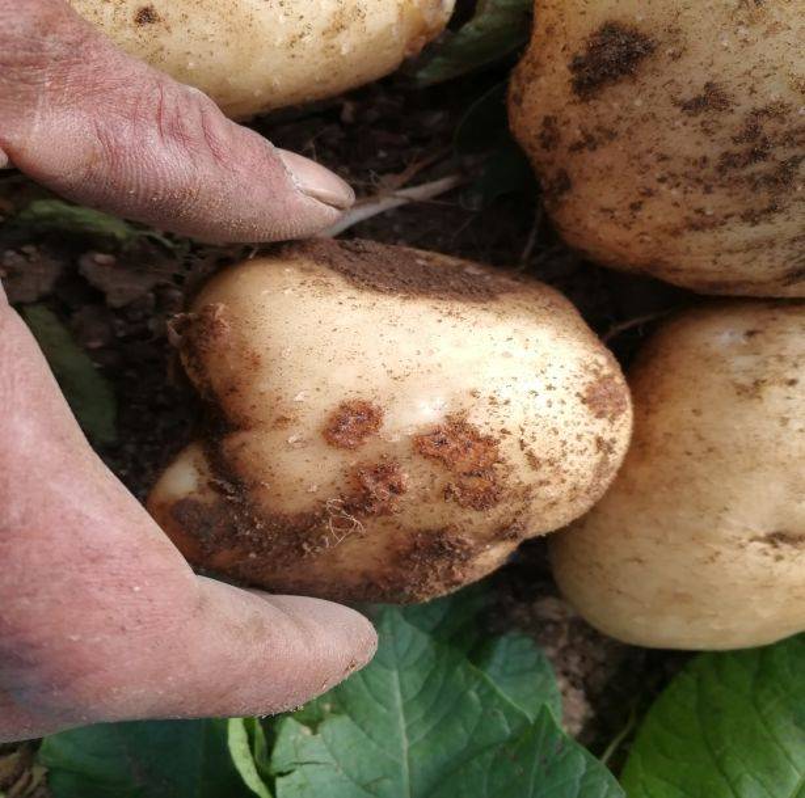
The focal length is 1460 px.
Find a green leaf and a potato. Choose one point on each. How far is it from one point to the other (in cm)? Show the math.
Green leaf: at (429, 734), depth: about 29.2 cm
Potato: at (384, 422), depth: about 24.4 cm
Offset across the image: about 6.4 cm
Depth offset = 29.2 - 24.4 = 4.8 cm
Distance = sqrt(offset across the image^2 + depth offset^2) = sqrt(6.4^2 + 4.8^2) = 8.0 cm
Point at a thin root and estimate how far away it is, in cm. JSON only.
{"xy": [392, 202], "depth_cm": 27.7}
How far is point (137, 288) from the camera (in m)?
0.278
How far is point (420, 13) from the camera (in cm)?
25.7
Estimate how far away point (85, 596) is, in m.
0.209
